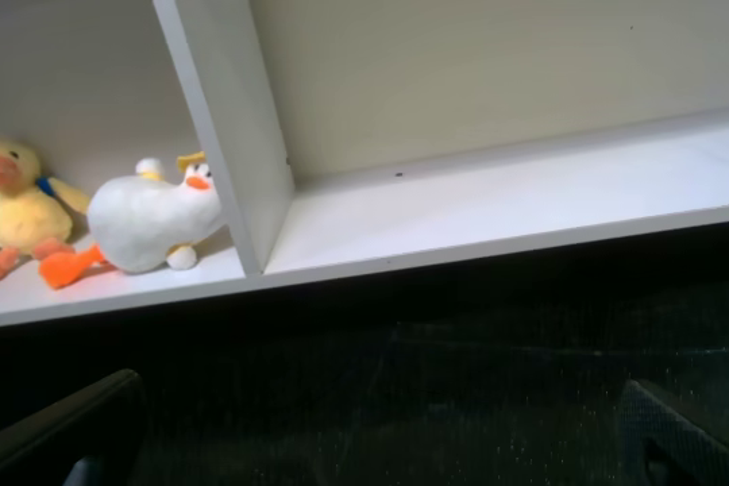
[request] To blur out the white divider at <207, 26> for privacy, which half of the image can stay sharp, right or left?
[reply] right
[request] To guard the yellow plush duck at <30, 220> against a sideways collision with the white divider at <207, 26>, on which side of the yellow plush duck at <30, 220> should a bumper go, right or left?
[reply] right
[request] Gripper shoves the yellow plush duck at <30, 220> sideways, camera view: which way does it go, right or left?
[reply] left
